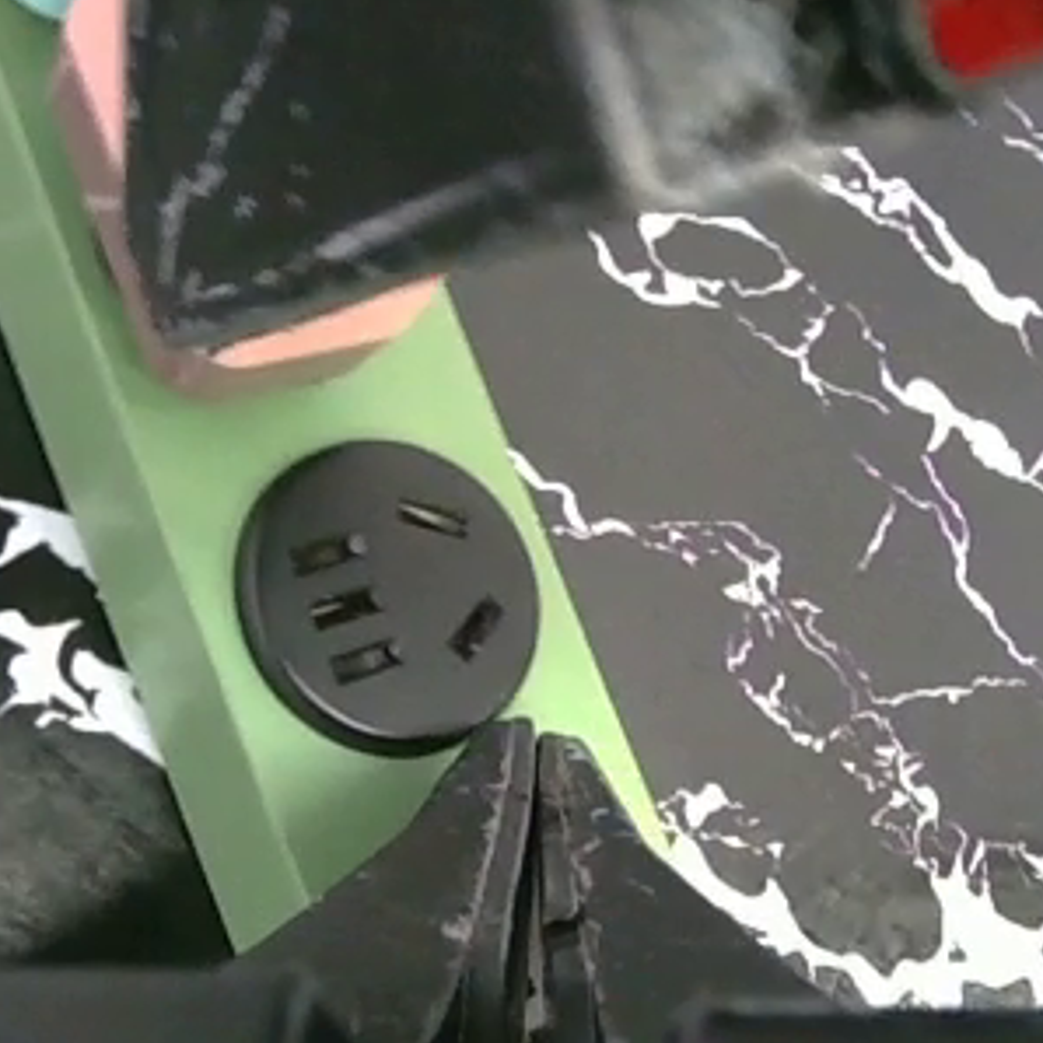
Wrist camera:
* **the socket at (390,614) width:** 1.4 in
